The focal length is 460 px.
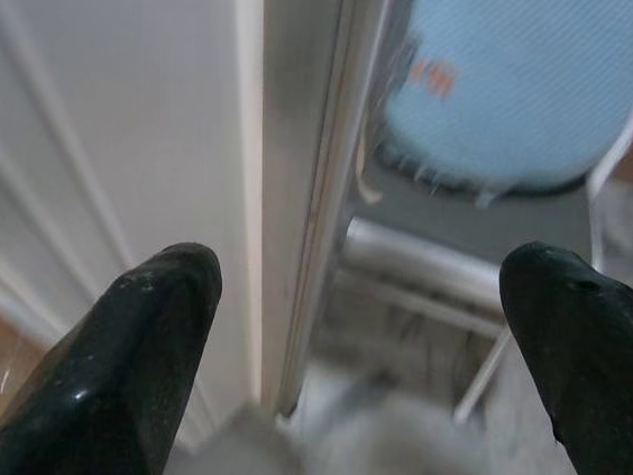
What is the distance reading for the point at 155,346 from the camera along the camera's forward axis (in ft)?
0.22

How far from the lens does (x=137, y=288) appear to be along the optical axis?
74 millimetres

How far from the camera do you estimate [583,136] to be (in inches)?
16.71

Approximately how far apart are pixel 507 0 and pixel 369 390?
2.024ft

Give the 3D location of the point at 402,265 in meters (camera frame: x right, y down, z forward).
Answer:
(0.082, 0.027, 0.435)

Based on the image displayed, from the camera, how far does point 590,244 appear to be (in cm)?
45.8

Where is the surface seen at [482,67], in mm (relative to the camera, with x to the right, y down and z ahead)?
(155, -159, 422)

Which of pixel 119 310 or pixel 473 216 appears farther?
pixel 473 216

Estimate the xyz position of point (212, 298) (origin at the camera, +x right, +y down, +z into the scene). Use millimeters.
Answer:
(-22, 13, 98)

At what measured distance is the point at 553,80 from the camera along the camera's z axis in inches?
16.32

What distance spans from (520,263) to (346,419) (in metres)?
0.72

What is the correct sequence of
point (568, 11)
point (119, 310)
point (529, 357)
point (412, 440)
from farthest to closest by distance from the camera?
point (412, 440), point (568, 11), point (529, 357), point (119, 310)

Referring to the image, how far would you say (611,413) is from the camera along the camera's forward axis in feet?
0.21

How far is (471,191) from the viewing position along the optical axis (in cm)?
46.1

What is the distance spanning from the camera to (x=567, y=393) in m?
0.07

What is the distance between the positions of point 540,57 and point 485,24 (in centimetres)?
5.9

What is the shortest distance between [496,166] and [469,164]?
26mm

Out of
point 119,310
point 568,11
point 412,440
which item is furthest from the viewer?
point 412,440

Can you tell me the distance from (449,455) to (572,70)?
0.61m

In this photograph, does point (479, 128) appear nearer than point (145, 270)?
No

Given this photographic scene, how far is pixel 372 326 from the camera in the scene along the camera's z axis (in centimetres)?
84.1

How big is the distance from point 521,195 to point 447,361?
1.437 ft

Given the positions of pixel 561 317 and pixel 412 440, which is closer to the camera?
pixel 561 317
